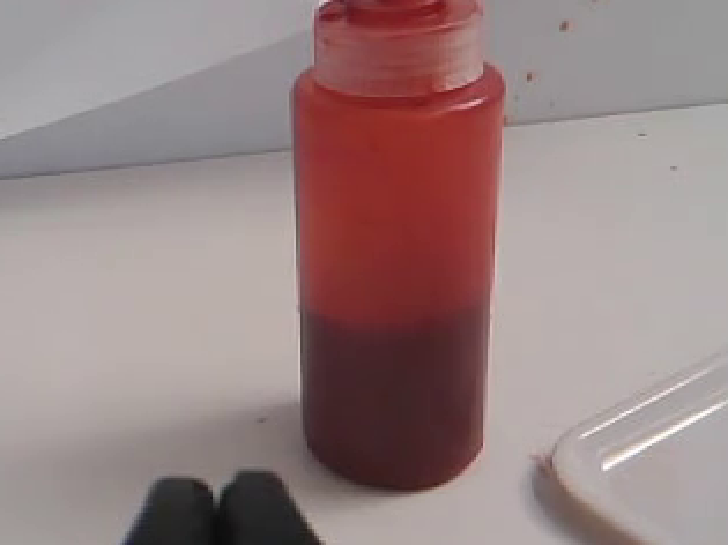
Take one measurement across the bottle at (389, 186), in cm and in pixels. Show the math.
Physical size ≈ 6.5 cm
Edge pixels: (296, 180), (496, 193)
Size in the image = √((496 − 296)² + (193 − 180)²) = 200 px
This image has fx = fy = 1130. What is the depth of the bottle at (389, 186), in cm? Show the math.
Depth = focal length × physical size ÷ size in the image = 1130 × 6.5 ÷ 200 = 36.7 cm
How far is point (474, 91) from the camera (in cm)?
34.8
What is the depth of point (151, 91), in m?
0.65
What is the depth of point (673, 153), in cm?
64.3
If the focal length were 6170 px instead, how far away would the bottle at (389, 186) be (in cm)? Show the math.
Depth = focal length × physical size ÷ size in the image = 6170 × 6.5 ÷ 200 = 200.5 cm
